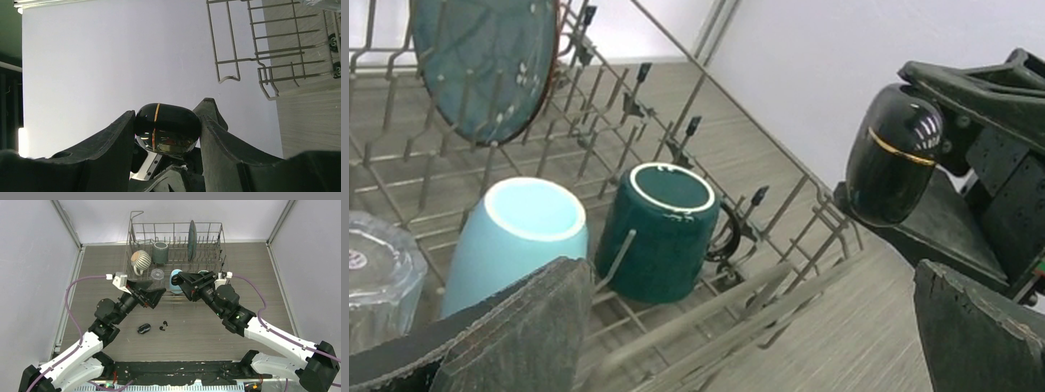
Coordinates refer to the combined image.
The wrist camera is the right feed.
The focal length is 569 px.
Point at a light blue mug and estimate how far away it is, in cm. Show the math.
Position in the image: (511, 245)
Opposite edges: (451, 257), (581, 204)
Apparent size = √((581 − 451)² + (257 − 204)²) = 140 px
Real size ≈ 7.9 cm
Depth = focal length × real size ÷ apparent size = 569 × 7.9 ÷ 140 = 32.1 cm
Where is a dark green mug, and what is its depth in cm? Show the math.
Position in the image: (655, 229)
Opposite edges: (636, 301), (678, 167)
Apparent size = √((678 − 636)² + (301 − 167)²) = 140 px
Real size ≈ 11.2 cm
Depth = focal length × real size ÷ apparent size = 569 × 11.2 ÷ 140 = 45.5 cm
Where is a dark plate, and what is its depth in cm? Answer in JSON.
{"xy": [486, 6], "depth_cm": 45.0}
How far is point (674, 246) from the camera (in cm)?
42.6
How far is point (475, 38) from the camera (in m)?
0.465
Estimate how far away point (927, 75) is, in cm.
18.5
